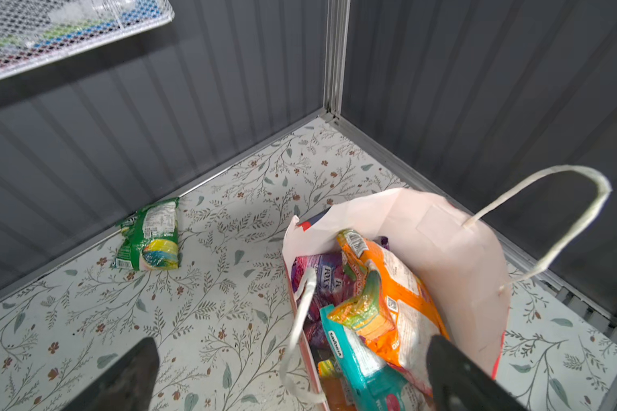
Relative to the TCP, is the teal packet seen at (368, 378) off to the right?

Yes

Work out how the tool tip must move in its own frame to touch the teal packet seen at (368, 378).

6.7 cm right / 14.9 cm down / 8.0 cm forward

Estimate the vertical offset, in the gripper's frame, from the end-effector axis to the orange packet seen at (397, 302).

10.1 cm down

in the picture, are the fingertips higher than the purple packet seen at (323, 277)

No

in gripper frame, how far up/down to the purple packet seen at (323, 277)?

11.8 cm down

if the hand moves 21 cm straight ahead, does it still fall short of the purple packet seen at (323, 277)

No

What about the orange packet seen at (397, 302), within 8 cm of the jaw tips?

No

